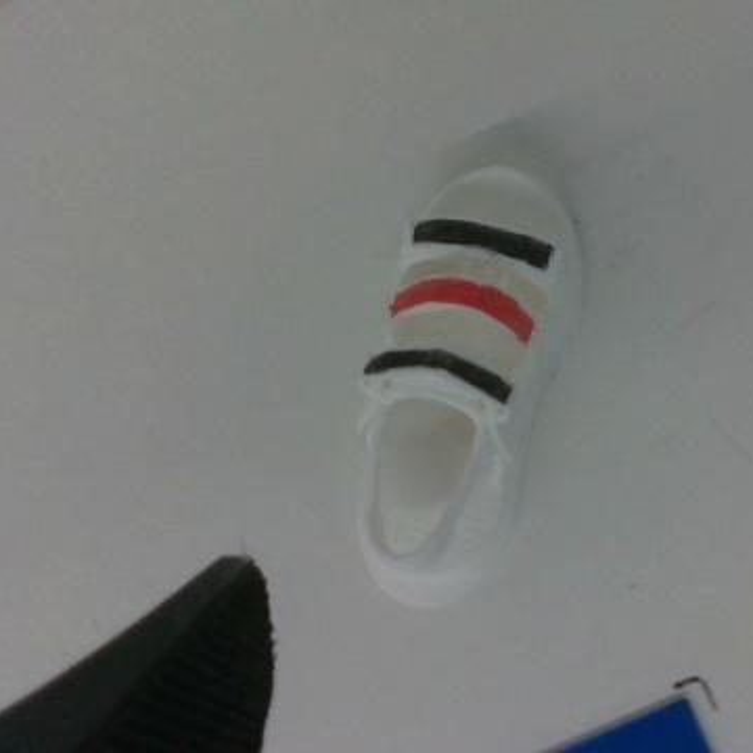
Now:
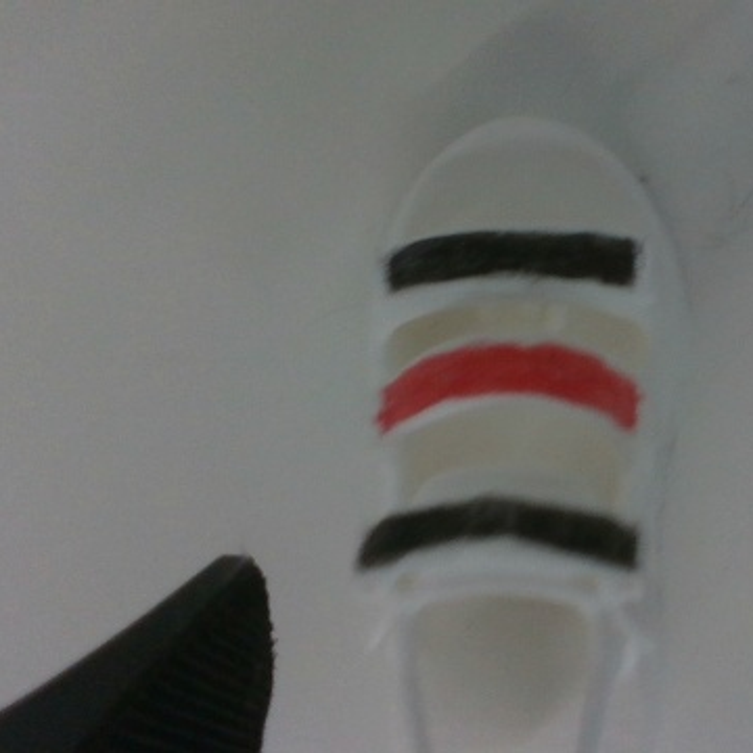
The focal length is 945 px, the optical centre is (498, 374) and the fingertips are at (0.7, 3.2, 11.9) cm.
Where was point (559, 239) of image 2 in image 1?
[511, 235]
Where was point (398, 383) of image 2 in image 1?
[406, 291]
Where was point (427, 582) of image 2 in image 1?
[398, 386]
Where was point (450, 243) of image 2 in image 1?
[452, 224]
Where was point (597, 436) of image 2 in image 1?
[505, 340]
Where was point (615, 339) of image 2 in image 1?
[530, 297]
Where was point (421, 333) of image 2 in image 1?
[425, 269]
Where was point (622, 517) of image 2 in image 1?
[506, 379]
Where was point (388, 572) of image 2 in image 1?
[379, 377]
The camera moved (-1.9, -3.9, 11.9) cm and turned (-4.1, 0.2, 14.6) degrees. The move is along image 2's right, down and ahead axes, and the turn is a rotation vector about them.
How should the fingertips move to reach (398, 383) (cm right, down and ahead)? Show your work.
Match in image 1: (406, 291)
Lens distortion: small
Without the rotation = (406, 291) rotated by (4.1, -0.2, -14.6) degrees = (375, 250)
Shift in y = 250 - 383 = -133 px
Pixels from centre = 250 - 374 = -124 px
Depth = (focal length × move down - pixels from centre × move ahead) / shift = (945 × (-3.9) - (-124) × 11.9) / (-133) = (-3685.5 - (-1475.6)) / (-133) = -2209.9 / (-133) = 16.6 cm
Right of the camera = (x - centre x) × depth / focal length = (398 - 498) × 16.6 / 945 = -1.8 cm
Down from the camera = (y - centre y) × depth / focal length = (383 - 374) × 16.6 / 945 = 0.2 cm
From the fingertips = (right, down, depth) - fingertips = (-1.8, 0.2, 16.6) - (0.7, 3.2, 11.9) = (-2.5, -3.0, 4.7) cm
Between the fingers? no
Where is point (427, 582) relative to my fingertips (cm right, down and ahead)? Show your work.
Match in image 1: (398, 386)
Lens distortion: small
Without the rotation = (398, 386) rotated by (4.1, -0.2, -14.6) degrees = (392, 344)
Shift in y = 344 - 582 = -238 px
Pixels from centre = 344 - 374 = -30 px
Depth = (focal length × move down - pixels from centre × move ahead) / shift = (945 × (-3.9) - (-30) × 11.9) / (-238) = (-3685.5 - (-357)) / (-238) = -3328.5 / (-238) = 14.0 cm
Right of the camera = (x - centre x) × depth / focal length = (427 - 498) × 14.0 / 945 = -1.1 cm
Down from the camera = (y - centre y) × depth / focal length = (582 - 374) × 14.0 / 945 = 3.1 cm
From the fingertips = (right, down, depth) - fingertips = (-1.1, 3.1, 14.0) - (0.7, 3.2, 11.9) = (-1.8, -0.1, 2.1) cm
Between the fingers? no
